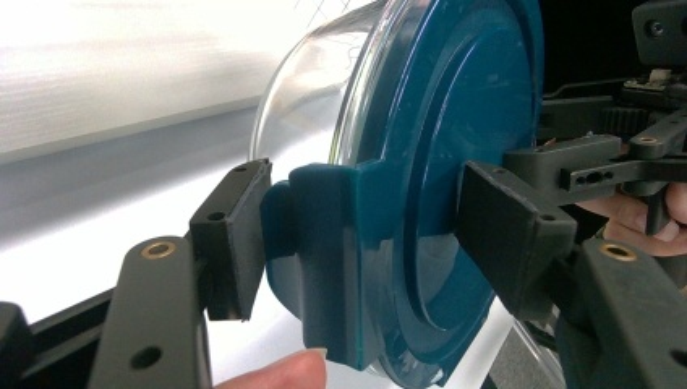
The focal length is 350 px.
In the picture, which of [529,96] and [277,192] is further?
[529,96]

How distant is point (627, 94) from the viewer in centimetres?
18.5

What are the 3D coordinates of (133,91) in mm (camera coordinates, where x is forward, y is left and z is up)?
(234, 141, 69)

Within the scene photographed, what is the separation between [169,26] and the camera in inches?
10.84

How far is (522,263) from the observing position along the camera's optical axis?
0.08m

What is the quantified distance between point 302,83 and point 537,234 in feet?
0.30

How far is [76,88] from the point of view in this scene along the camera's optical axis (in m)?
0.21

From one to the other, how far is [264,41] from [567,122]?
0.851 ft

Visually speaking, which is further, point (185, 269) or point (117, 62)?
point (117, 62)

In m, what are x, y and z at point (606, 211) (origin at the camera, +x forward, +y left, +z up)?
(0.195, -0.147, -0.009)

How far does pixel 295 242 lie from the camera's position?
94mm

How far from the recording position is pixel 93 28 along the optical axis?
0.786 feet

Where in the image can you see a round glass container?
[313,76]

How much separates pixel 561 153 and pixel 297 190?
123 mm

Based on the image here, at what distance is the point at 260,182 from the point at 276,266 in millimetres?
30

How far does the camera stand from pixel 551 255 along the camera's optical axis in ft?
0.24

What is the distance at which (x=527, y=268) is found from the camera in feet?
0.25

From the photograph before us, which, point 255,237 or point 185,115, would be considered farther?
point 185,115
